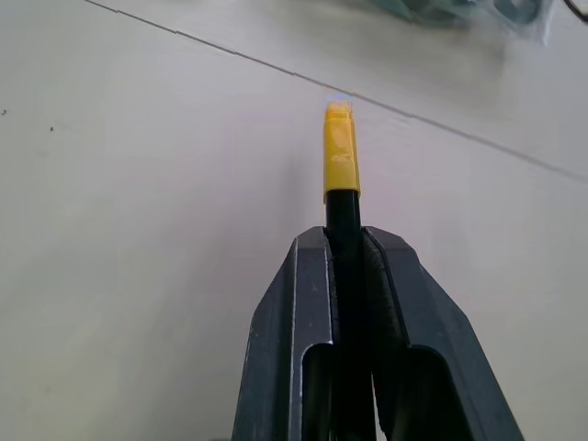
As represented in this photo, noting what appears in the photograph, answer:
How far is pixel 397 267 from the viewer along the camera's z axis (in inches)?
2.73

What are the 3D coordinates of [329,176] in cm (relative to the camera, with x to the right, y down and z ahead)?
(1.1, -1.2, 9.9)

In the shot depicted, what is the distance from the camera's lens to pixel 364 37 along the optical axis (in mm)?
280

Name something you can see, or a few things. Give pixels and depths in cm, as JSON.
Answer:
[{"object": "cap", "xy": [339, 153], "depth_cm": 10.2}]

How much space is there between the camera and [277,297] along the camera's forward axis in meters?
0.07

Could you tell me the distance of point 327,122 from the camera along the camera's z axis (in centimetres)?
11.0

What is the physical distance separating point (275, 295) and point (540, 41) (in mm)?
367

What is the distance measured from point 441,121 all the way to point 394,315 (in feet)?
0.71

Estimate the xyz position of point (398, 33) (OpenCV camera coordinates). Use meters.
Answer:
(0.087, -0.149, 0.289)

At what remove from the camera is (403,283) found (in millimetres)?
66

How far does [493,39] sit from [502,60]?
2.6cm

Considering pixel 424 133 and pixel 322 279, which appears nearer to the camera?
pixel 322 279

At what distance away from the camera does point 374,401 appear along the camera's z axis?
6.9cm

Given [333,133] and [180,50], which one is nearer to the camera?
[333,133]

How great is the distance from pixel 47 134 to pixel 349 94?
179mm

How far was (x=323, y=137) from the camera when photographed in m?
0.11

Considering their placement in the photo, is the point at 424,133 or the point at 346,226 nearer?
the point at 346,226

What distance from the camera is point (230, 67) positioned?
238 mm
